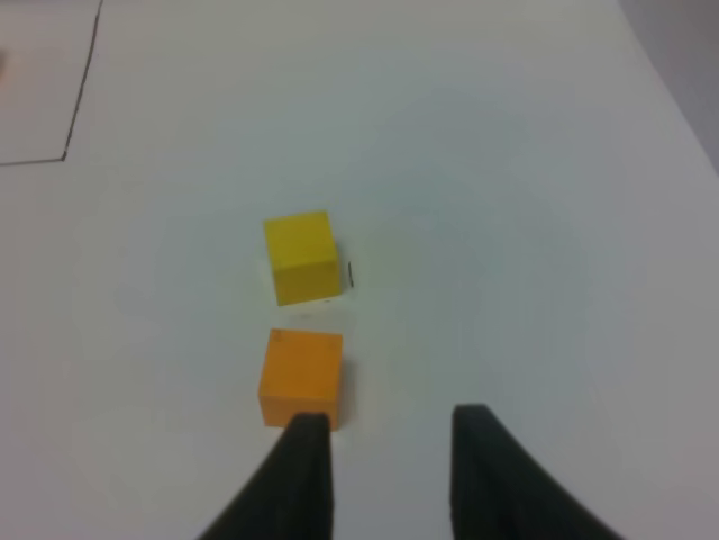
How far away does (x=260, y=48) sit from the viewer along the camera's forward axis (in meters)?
0.604

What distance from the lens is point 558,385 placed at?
40.2cm

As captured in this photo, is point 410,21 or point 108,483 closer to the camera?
point 108,483

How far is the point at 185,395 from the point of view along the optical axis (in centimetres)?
39.2

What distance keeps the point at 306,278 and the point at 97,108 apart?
0.842ft

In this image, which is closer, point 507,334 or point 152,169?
point 507,334

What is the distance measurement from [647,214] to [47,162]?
436mm

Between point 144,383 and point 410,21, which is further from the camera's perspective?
point 410,21

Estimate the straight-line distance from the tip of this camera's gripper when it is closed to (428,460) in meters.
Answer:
0.264

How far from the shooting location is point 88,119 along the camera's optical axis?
1.770 ft

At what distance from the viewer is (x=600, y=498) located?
36.0 cm

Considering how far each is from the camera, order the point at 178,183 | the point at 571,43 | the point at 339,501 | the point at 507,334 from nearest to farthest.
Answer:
the point at 339,501 → the point at 507,334 → the point at 178,183 → the point at 571,43

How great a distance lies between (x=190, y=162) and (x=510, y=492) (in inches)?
18.20

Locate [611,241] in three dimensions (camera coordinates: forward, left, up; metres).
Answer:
(0.473, -0.172, 0.020)

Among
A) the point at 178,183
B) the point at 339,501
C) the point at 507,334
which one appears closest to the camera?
the point at 339,501

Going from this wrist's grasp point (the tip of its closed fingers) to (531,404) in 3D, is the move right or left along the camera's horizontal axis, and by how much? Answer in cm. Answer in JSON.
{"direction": "right", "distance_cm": 9.5}

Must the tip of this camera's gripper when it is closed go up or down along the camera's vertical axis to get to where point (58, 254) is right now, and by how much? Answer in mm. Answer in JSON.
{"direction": "up", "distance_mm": 40}

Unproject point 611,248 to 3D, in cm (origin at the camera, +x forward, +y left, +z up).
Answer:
(46.9, -17.0, 1.6)

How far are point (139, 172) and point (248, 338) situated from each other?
170mm

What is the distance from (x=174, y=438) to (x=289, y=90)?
31.1cm

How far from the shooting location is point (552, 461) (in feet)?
1.221

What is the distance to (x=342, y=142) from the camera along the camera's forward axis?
53.0 centimetres

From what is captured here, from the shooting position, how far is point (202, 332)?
0.419 m

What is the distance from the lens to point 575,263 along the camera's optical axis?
0.460m

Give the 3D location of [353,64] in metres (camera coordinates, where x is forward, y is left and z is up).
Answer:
(0.593, 0.007, 0.178)

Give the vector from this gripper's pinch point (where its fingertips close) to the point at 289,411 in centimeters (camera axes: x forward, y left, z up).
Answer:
(24.6, 4.1, -4.5)

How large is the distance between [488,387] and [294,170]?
219 mm
